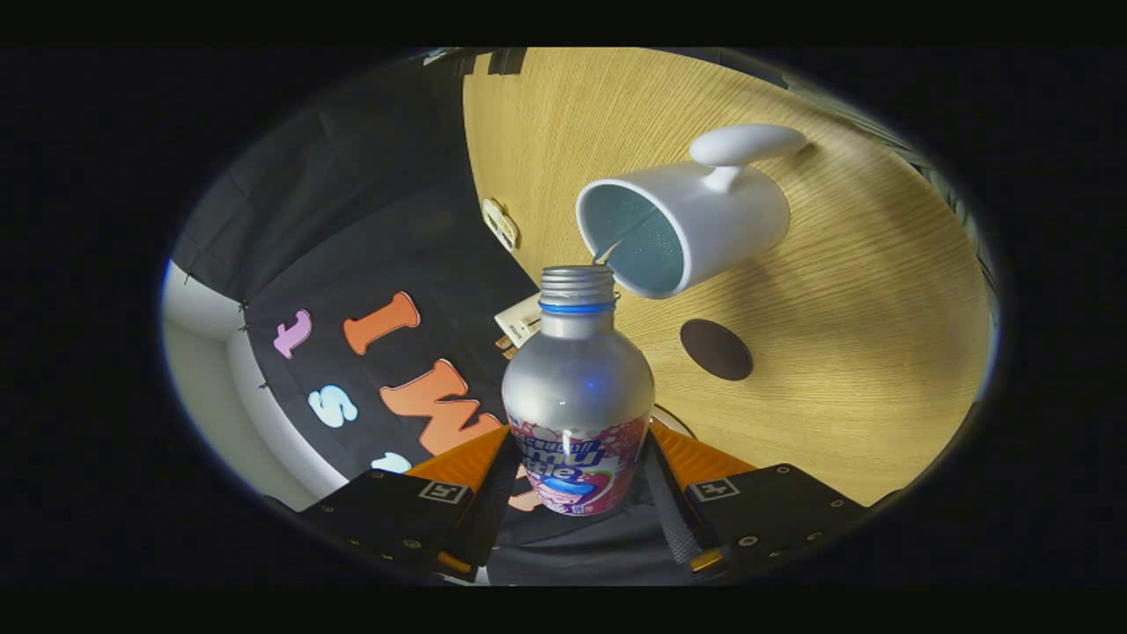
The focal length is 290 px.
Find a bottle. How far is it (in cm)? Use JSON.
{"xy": [577, 387], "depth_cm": 9.6}
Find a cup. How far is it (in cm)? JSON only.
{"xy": [704, 220], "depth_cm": 8.3}
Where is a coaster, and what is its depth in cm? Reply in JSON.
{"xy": [716, 350], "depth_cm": 22.2}
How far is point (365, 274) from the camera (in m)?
0.63
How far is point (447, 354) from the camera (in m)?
0.69
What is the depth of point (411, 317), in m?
0.66
